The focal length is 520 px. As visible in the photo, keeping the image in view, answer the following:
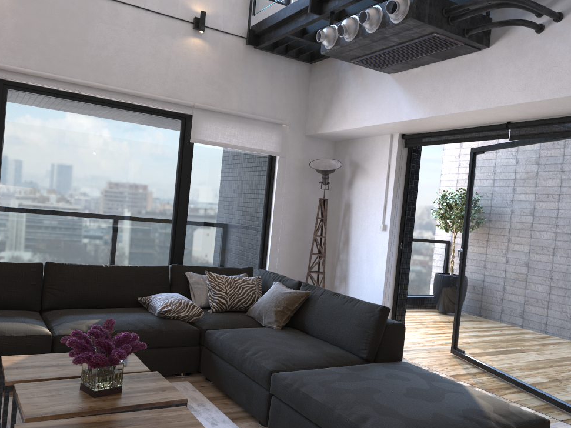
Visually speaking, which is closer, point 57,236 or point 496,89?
point 496,89

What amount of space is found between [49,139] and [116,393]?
9.02ft

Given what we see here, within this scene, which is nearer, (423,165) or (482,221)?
(482,221)

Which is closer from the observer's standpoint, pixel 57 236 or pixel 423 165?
pixel 57 236

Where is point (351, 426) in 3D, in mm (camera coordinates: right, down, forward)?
(285, 913, 2223)

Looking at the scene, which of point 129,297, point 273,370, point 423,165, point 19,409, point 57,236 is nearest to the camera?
point 19,409

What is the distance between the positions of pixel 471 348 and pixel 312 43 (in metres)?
3.21

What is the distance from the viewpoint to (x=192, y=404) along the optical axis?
314 centimetres

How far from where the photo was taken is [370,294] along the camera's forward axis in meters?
5.00

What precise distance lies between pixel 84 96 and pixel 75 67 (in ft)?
0.76

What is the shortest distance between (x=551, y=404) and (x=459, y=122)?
88.8 inches

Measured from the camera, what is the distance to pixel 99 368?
2204 millimetres

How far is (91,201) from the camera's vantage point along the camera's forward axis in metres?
4.50

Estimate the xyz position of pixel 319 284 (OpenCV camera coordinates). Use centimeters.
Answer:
(36, 74, 542)

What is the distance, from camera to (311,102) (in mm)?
5427

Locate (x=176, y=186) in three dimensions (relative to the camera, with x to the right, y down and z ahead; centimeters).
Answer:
(-102, -25, 488)

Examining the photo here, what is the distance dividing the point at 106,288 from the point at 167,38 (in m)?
2.28

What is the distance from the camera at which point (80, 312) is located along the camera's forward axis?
3.71 m

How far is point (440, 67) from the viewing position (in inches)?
155

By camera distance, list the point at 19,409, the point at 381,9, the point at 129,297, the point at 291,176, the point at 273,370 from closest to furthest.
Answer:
the point at 19,409 < the point at 273,370 < the point at 381,9 < the point at 129,297 < the point at 291,176

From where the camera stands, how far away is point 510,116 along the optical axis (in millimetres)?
3737

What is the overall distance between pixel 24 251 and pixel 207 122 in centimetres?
193

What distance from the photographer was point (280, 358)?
9.91 ft
